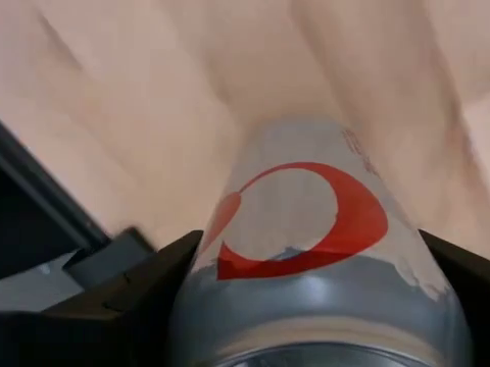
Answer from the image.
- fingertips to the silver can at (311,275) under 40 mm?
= No.
